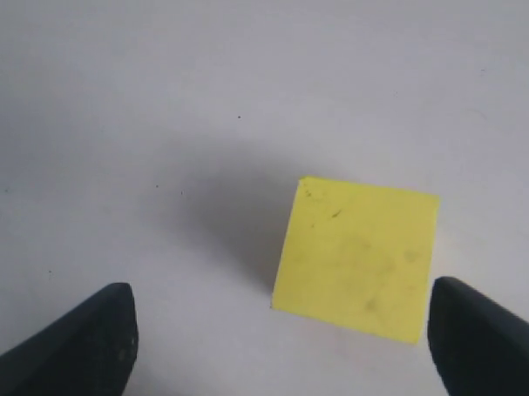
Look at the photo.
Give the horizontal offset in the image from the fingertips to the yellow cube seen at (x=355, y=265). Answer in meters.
About 0.031 m to the right.
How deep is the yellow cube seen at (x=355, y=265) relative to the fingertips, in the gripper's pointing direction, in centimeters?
Estimated 5.6 cm.
